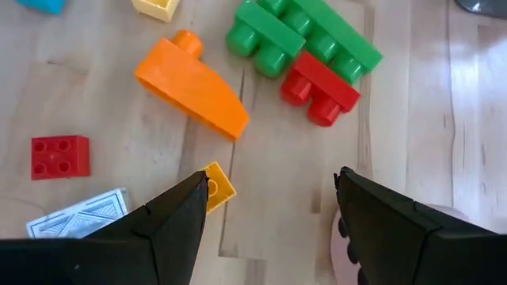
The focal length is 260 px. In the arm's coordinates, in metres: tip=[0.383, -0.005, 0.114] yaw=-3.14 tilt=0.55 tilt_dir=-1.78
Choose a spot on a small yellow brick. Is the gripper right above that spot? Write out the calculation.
Small yellow brick: at (215, 186)
Spot straight below the gripper: (245, 184)
Gap right in the image ~ -0.026 m
Gap up in the image ~ -0.001 m
Image right, in the arm's axes = (cos(yaw), sin(yaw)) = (cos(-3.14), sin(-3.14)) = (-1.000, -0.002)
Image up, in the arm's axes = (-sin(yaw), cos(yaw)) = (0.002, -1.000)
Move = gap right * image right + gap up * image up = -0.026 * (-1.000, -0.002) + (-0.001) * (0.002, -1.000) = (0.026, 0.001) m
Target = tip + move = (0.383, -0.005) + (0.026, 0.001) = (0.409, -0.004) m
Distance to move = sqrt(0.026**2 + 0.001**2) = 0.026 m
Lined up (within 0.02 m)? 0.026 >= 0.02, so no
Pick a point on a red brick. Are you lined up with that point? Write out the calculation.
Red brick: at (321, 87)
Spot straight below the gripper: (245, 184)
Gap right in the image ~ 0.060 m
Gap up in the image ~ 0.082 m
Image right, in the arm's axes = (cos(yaw), sin(yaw)) = (cos(-3.14), sin(-3.14)) = (-1.000, -0.002)
Image up, in the arm's axes = (-sin(yaw), cos(yaw)) = (0.002, -1.000)
Move = gap right * image right + gap up * image up = 0.060 * (-1.000, -0.002) + 0.082 * (0.002, -1.000) = (-0.060, -0.082) m
Target = tip + move = (0.383, -0.005) + (-0.060, -0.082) = (0.323, -0.087) m
Distance to move = sqrt((-0.060)**2 + (-0.082)**2) = 0.102 m
Lined up (within 0.02 m)? 0.102 >= 0.02, so no
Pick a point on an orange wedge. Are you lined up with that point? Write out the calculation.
Orange wedge: at (194, 87)
Spot straight below the gripper: (245, 184)
Gap right in the image ~ -0.045 m
Gap up in the image ~ 0.074 m
Image right, in the arm's axes = (cos(yaw), sin(yaw)) = (cos(-3.14), sin(-3.14)) = (-1.000, -0.002)
Image up, in the arm's axes = (-sin(yaw), cos(yaw)) = (0.002, -1.000)
Move = gap right * image right + gap up * image up = -0.045 * (-1.000, -0.002) + 0.074 * (0.002, -1.000) = (0.045, -0.074) m
Target = tip + move = (0.383, -0.005) + (0.045, -0.074) = (0.428, -0.079) m
Distance to move = sqrt(0.045**2 + (-0.074)**2) = 0.087 m
Lined up (within 0.02 m)? 0.087 >= 0.02, so no
